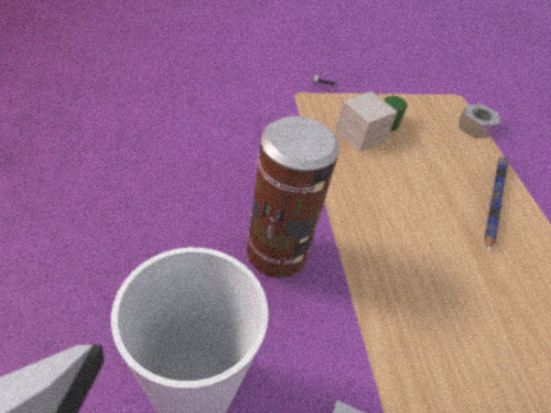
What depth would a depth sensor at the camera report for the block at (364, 120)? Measure in millimeters. 486mm
Say the depth of the can at (289, 193). Measure in millimeters. 309mm
What distance separates the pencil at (496, 202) from the camera? Measure in millimeters. 470mm
